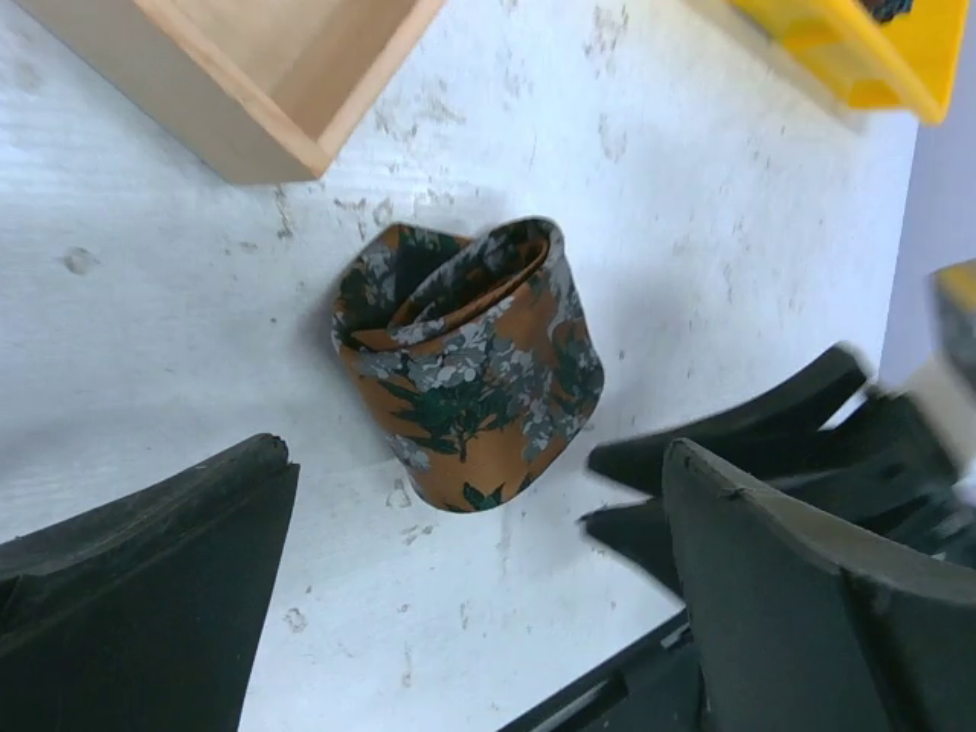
### Let's figure out how wide the brown-rust speckled fabric necktie is.
The width across the brown-rust speckled fabric necktie works out to 8.4 cm.

